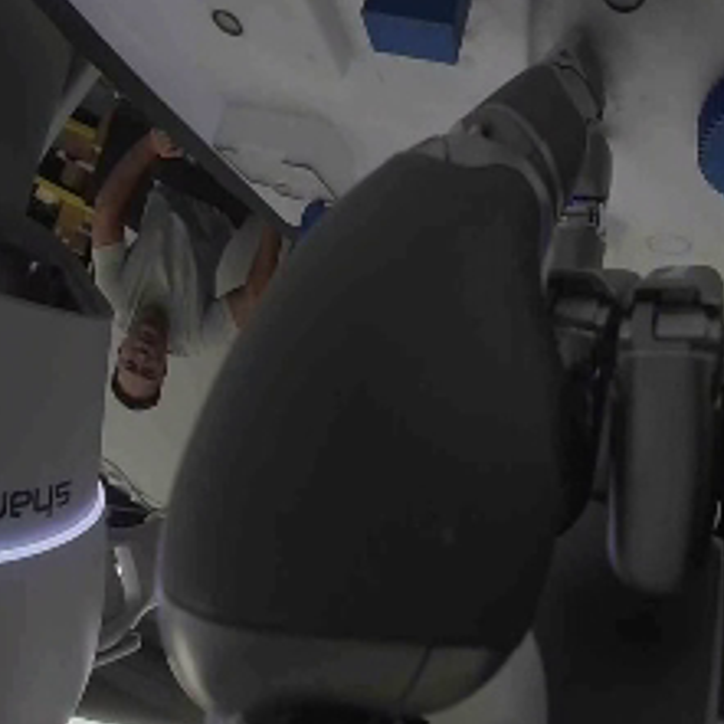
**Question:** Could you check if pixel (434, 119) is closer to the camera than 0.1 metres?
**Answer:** No.

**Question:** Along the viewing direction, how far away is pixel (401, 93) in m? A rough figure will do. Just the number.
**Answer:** 0.14

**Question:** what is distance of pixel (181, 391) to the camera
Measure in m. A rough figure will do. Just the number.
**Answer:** 1.77

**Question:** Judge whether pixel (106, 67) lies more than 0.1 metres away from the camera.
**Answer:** Yes.

